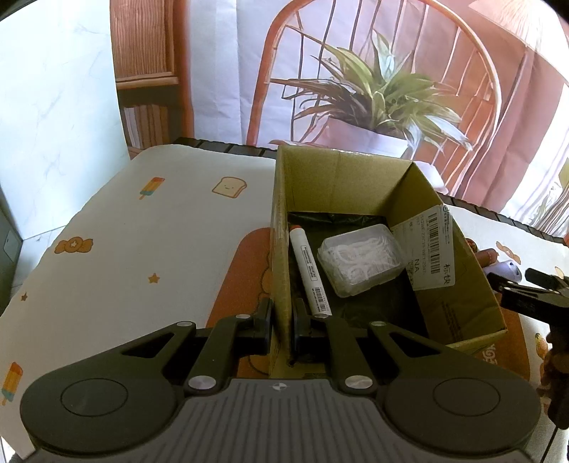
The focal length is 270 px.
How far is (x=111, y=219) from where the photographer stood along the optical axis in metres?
0.295

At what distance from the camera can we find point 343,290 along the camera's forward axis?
0.223 metres

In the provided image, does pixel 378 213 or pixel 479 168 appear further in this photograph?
pixel 479 168

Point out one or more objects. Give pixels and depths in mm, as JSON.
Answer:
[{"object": "white barcode label", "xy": [432, 245], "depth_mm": 211}]

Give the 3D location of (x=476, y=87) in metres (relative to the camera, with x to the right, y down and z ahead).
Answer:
(0.306, -0.237, 0.274)

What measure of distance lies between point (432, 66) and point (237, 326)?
0.422 metres

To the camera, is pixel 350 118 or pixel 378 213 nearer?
pixel 378 213

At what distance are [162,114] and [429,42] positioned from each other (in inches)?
19.17

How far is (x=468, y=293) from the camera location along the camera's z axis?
161mm

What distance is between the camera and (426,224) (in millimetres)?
223

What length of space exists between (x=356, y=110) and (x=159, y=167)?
32.8cm

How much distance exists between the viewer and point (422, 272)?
0.731 ft

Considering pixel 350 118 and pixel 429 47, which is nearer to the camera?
pixel 429 47

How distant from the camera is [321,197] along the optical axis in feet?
0.920

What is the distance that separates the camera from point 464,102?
11.85 inches

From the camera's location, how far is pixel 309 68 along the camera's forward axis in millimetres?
344

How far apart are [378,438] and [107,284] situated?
27.7 cm

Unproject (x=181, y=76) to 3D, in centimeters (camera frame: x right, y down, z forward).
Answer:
(-17.7, -29.2, 38.4)
